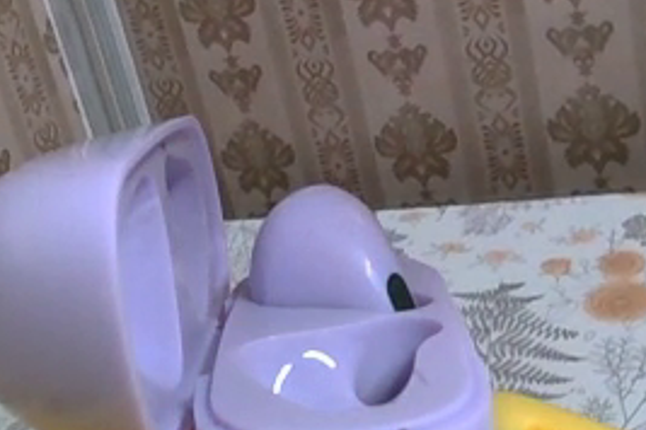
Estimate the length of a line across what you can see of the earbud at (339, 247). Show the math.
Actual span ~ 1.2 cm
Edge pixels: (254, 244), (392, 250)
Apparent span = sqrt((392 - 254)**2 + (250 - 244)**2) = 138 px
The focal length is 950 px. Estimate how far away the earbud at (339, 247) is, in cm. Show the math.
Distance = focal length * actual span / apparent span = 950 * 1.2 / 138 = 8.3 cm
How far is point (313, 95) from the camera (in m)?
0.775
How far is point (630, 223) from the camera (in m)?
0.615
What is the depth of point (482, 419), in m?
0.058
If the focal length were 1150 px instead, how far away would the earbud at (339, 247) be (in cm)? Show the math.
Distance = focal length * actual span / apparent span = 1150 * 1.2 / 138 = 10.0 cm
